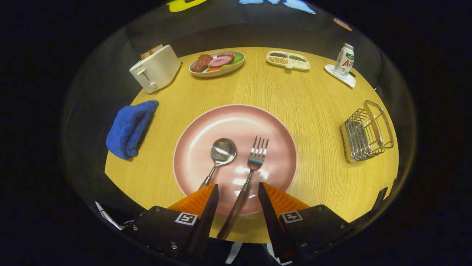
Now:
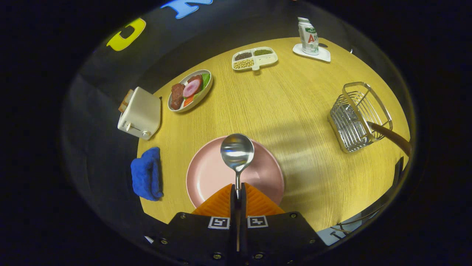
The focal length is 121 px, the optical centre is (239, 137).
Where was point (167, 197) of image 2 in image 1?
[140, 159]
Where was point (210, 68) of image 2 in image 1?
[244, 53]
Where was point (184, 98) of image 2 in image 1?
[208, 67]
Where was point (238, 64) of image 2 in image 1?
[273, 59]
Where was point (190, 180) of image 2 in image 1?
[181, 144]
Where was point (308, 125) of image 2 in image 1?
[323, 127]
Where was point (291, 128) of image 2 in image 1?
[307, 123]
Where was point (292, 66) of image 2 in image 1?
[320, 78]
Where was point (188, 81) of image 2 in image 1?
[218, 56]
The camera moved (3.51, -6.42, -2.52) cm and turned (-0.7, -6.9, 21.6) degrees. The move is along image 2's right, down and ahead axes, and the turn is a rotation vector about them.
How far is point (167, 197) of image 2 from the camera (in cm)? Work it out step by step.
Same point in image 1: (140, 159)
Lens distortion: too large to triangulate
Depth ≈ 26.5 cm
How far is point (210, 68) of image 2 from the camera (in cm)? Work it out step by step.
Same point in image 1: (244, 53)
Lens distortion: too large to triangulate
Depth ≈ 39.4 cm
